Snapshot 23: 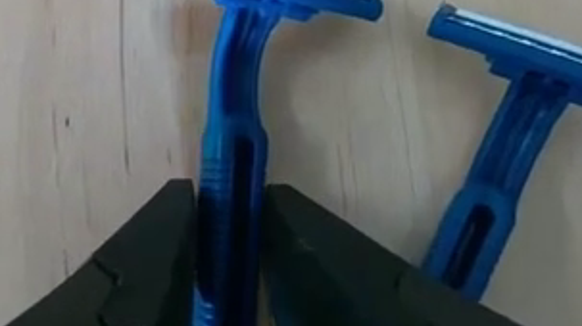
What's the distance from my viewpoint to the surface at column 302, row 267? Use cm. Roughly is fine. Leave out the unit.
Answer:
8
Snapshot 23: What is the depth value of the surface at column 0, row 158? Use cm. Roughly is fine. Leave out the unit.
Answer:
10
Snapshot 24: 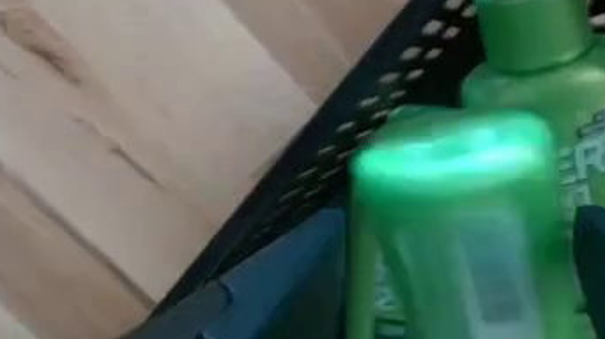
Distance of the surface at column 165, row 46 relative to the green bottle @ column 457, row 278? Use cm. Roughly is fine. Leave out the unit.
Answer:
11
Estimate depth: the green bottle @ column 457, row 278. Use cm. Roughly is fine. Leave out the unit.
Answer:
11
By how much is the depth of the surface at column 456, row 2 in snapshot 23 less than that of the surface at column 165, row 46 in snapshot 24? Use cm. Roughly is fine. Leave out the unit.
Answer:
5
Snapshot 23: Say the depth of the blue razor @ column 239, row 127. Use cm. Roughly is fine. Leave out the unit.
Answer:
11
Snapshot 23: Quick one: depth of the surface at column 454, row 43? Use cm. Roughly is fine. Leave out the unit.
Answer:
11
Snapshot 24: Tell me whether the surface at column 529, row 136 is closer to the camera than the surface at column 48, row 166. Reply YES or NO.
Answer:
YES.
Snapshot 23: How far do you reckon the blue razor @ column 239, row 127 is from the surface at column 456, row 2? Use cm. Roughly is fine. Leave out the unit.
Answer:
5
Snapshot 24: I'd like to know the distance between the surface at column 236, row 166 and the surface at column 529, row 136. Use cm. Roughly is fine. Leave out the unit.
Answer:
10
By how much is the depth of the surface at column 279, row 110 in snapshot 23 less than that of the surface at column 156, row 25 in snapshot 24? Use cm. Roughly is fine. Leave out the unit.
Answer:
6
